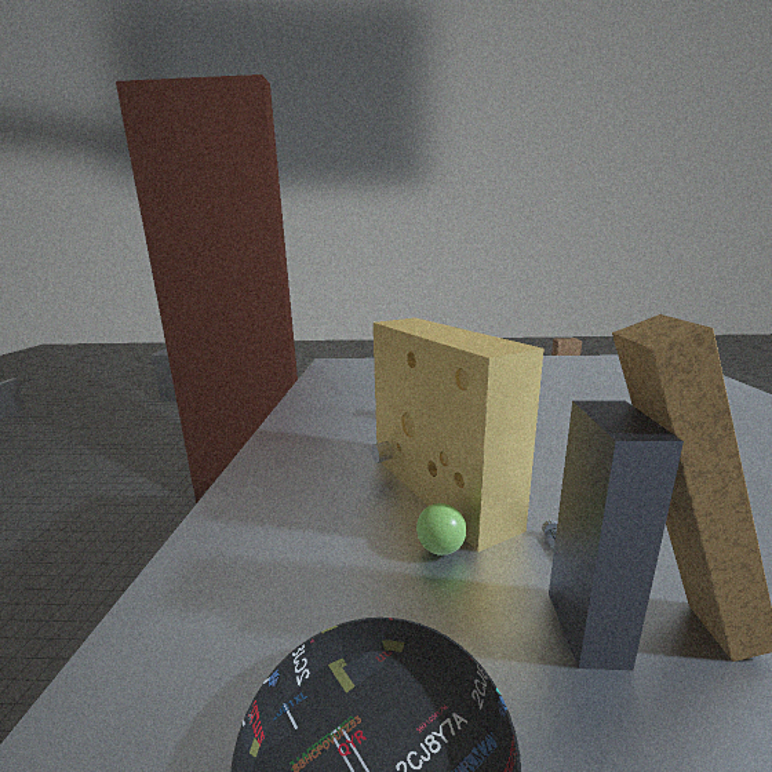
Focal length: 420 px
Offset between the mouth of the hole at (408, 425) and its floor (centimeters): 0.3 cm
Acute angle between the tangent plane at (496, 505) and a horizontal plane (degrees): 90°
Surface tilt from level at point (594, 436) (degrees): 90°
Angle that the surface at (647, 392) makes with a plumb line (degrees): 22°
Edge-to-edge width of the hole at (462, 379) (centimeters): 1.7 cm
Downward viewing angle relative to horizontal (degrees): 18°
